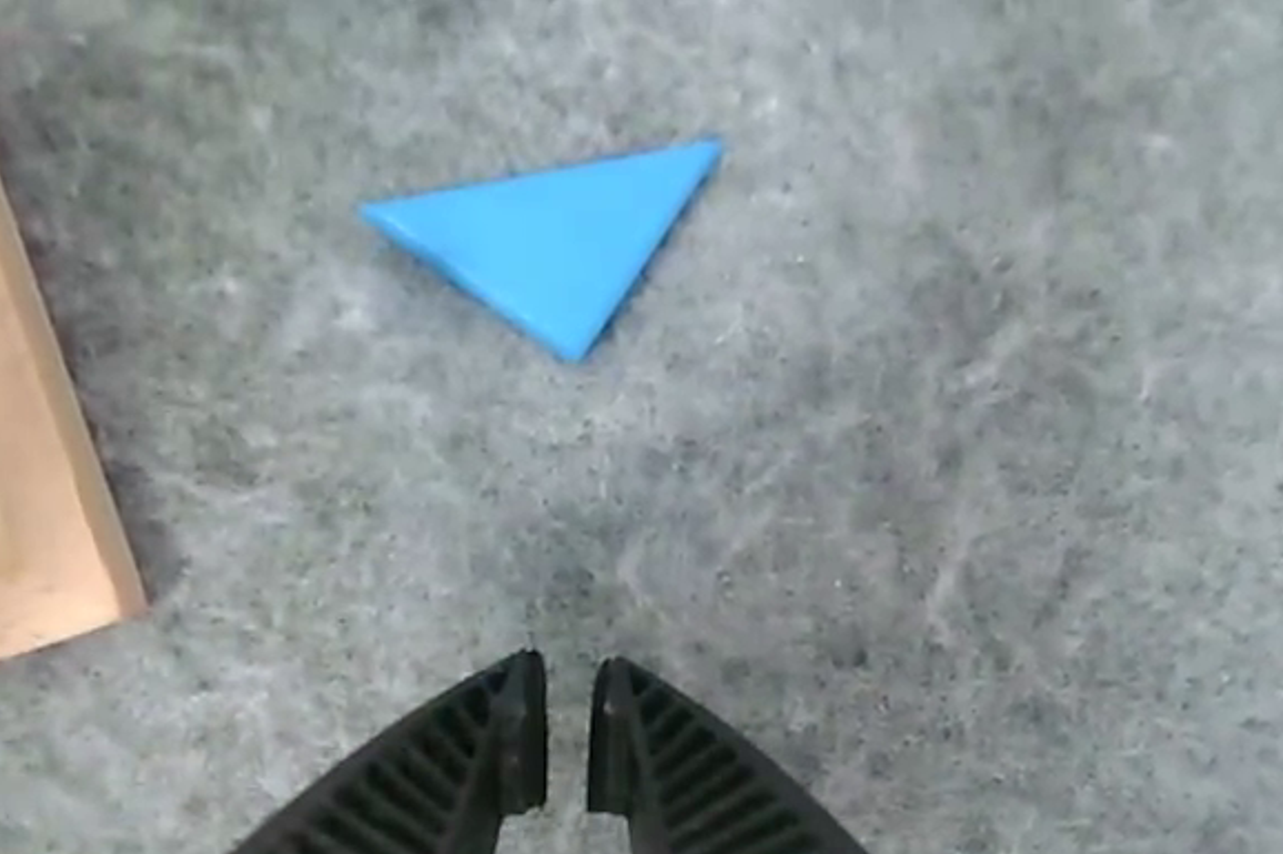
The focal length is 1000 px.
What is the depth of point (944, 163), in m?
0.14
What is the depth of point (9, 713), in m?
0.13
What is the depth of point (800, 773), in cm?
14.6
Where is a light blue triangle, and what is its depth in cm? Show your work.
Pixel: (551, 231)
Edges: (539, 171), (575, 361)
Apparent size = sqrt((575 - 539)^2 + (361 - 171)^2) = 193 px
Actual size ≈ 2.5 cm
Depth = focal length * actual size / apparent size = 1000 * 2.5 / 193 = 13.0 cm
